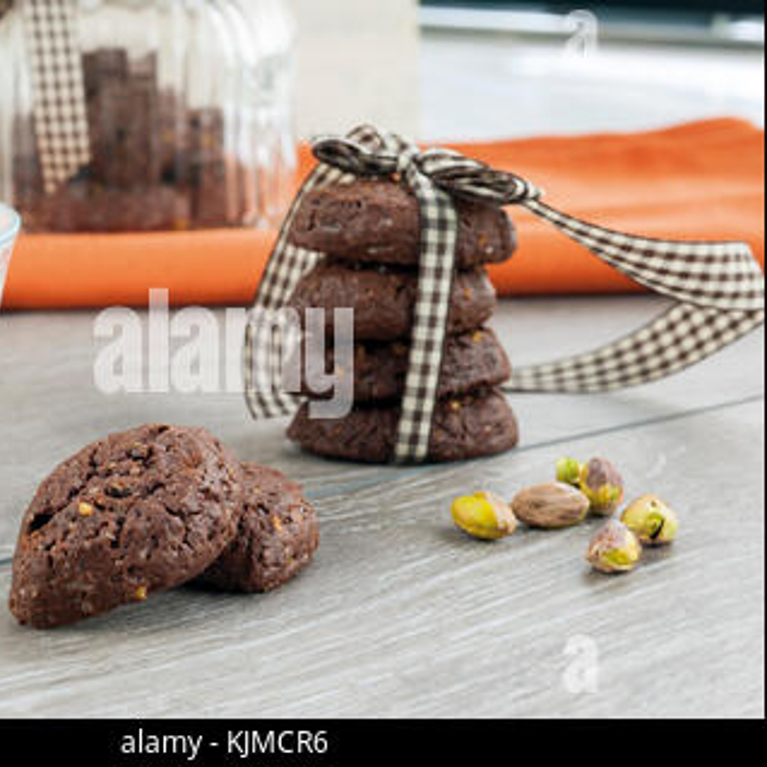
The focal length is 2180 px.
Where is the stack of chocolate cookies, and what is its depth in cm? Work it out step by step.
Position in the image: (388, 323)
Edges: (366, 181), (433, 460)
Span in the image = sqrt((433 - 366)^2 + (460 - 181)^2) = 287 px
True span: about 7.1 cm
Distance = focal length * true span / span in the image = 2180 * 7.1 / 287 = 53.9 cm
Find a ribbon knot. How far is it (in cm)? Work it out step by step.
Position in the image: (426, 164)
Edges: (313, 145), (539, 193)
Span in the image = sqrt((539 - 313)^2 + (193 - 145)^2) = 231 px
True span: about 5.7 cm
Distance = focal length * true span / span in the image = 2180 * 5.7 / 231 = 53.8 cm
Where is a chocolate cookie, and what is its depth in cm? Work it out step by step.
Position in the image: (123, 522)
Edges: (10, 597), (232, 455)
Span in the image = sqrt((232 - 10)^2 + (597 - 455)^2) = 264 px
True span: about 5.4 cm
Distance = focal length * true span / span in the image = 2180 * 5.4 / 264 = 44.6 cm
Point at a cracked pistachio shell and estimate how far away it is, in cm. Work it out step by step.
Position in the image: (551, 506)
Edges: (513, 506), (590, 506)
Span in the image = 590 - 513 = 77 px
True span: about 1.8 cm
Distance = focal length * true span / span in the image = 2180 * 1.8 / 77 = 51.0 cm
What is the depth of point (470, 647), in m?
0.450
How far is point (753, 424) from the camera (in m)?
0.572
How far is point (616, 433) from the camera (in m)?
0.568
